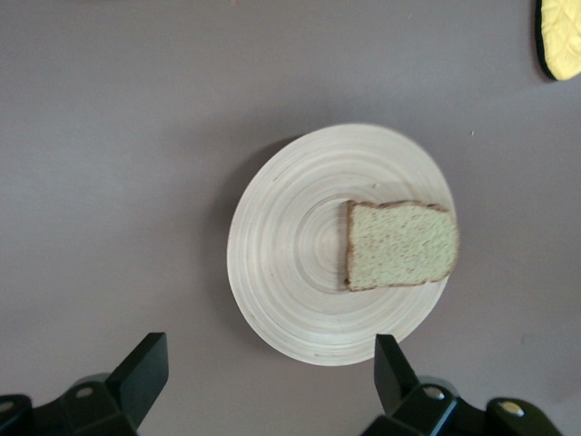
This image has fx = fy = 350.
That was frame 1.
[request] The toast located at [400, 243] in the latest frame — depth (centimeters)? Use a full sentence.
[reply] Seen from the camera, the toast located at [400, 243] in the latest frame lies at a depth of 44.4 cm.
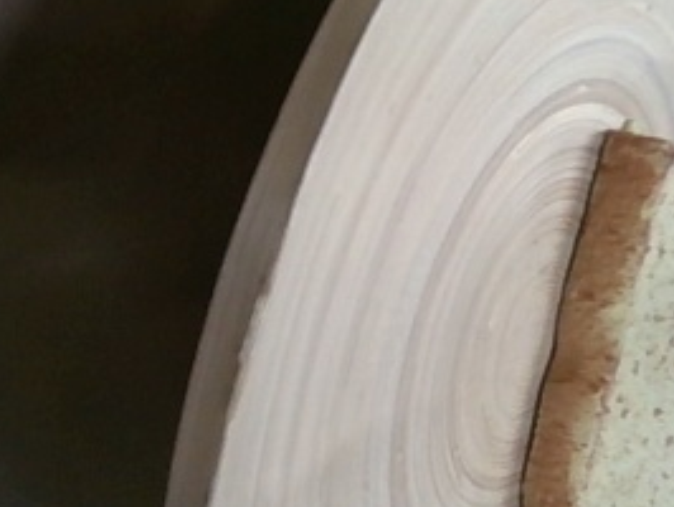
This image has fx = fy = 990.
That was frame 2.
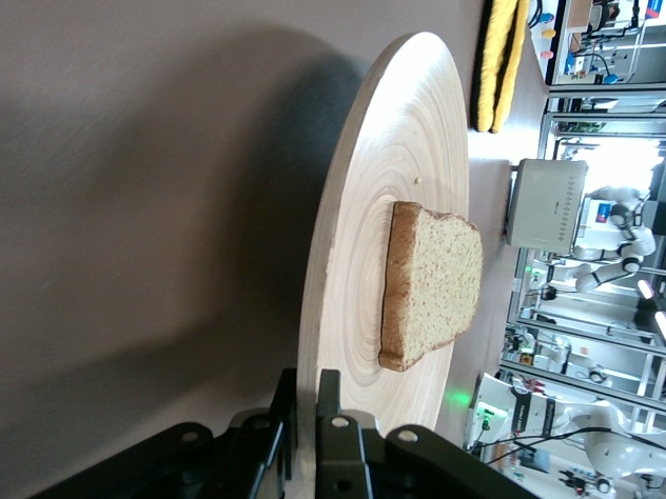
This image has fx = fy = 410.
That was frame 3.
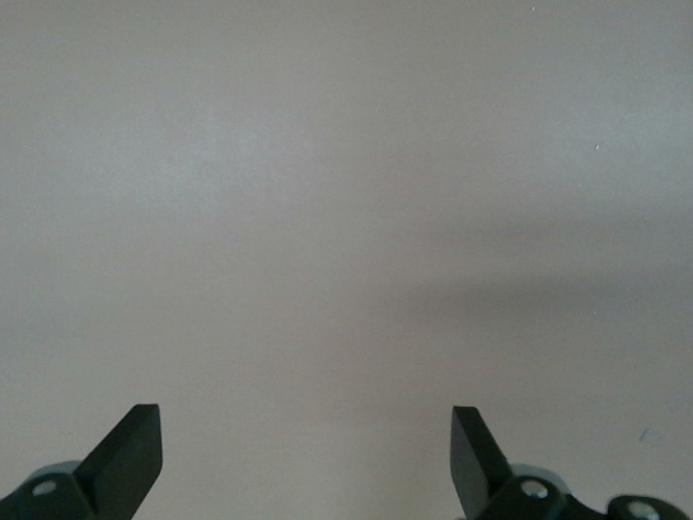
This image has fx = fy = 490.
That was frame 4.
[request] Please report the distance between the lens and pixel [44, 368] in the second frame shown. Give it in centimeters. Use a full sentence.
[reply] Pixel [44, 368] in the second frame shown appears at a camera distance of 16.1 cm.
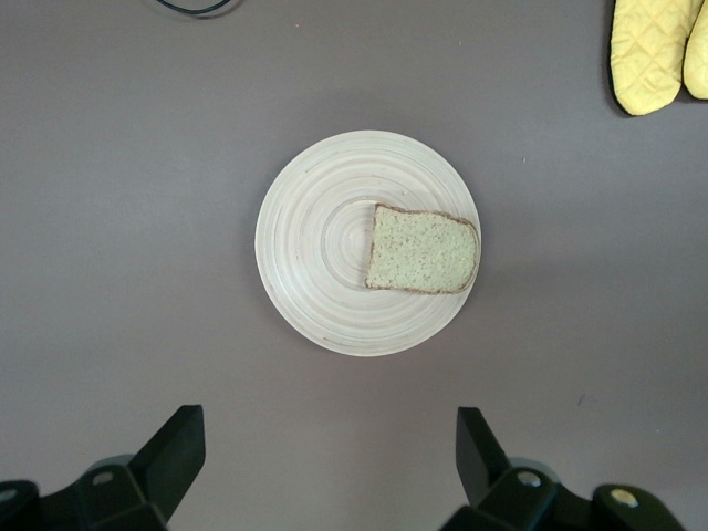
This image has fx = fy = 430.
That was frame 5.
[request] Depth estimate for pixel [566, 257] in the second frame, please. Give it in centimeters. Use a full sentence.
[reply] Relative to the camera, pixel [566, 257] in the second frame sits at a depth of 23.9 cm.
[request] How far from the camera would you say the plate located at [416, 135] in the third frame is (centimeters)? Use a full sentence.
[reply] The plate located at [416, 135] in the third frame has a depth from the camera of 26.9 cm.
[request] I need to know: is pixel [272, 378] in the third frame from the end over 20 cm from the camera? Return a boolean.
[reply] True
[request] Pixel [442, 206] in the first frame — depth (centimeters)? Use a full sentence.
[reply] From the lens, pixel [442, 206] in the first frame is about 45.2 cm away.
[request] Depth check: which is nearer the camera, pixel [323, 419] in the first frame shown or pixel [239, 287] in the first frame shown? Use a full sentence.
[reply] From the camera's viewpoint, the closer of pixel [323, 419] in the first frame shown and pixel [239, 287] in the first frame shown is pixel [239, 287] in the first frame shown.
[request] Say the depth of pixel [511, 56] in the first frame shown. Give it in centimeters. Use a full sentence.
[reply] The z-distance from the camera to pixel [511, 56] in the first frame shown is 49.6 cm.
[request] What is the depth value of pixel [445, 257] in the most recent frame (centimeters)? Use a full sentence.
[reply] The estimated depth of pixel [445, 257] in the most recent frame from the camera is 56.7 cm.
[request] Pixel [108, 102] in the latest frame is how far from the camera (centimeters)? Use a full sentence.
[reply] The z-distance from the camera to pixel [108, 102] in the latest frame is 57.0 cm.
